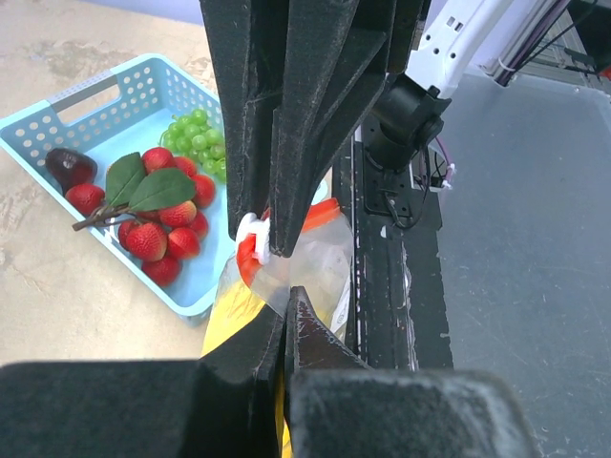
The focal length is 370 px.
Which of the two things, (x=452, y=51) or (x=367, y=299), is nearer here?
(x=452, y=51)

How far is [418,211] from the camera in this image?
0.52m

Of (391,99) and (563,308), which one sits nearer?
(391,99)

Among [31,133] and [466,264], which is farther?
[466,264]

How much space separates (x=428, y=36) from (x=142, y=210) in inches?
13.65

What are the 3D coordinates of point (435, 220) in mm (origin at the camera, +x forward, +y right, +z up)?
(519, 175, 16)

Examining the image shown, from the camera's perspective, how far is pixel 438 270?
1.571 feet

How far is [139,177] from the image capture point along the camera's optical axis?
380mm

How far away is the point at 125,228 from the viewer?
384 mm

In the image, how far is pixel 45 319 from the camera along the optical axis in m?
0.37

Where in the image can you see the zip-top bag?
(320,268)

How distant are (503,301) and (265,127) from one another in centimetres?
46.9

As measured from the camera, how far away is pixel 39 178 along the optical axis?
352 mm

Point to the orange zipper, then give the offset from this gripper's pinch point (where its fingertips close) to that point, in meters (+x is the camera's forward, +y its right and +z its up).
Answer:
(320, 215), offset (0.006, 0.012, 0.032)

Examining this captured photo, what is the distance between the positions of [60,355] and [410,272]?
0.39m

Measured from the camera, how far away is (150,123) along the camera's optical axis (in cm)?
51.1

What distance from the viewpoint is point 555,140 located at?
2.175 ft

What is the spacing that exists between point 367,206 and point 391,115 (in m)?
0.12

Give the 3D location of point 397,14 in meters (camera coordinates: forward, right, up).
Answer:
(0.116, 0.027, 0.068)

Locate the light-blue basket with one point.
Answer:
(115, 85)
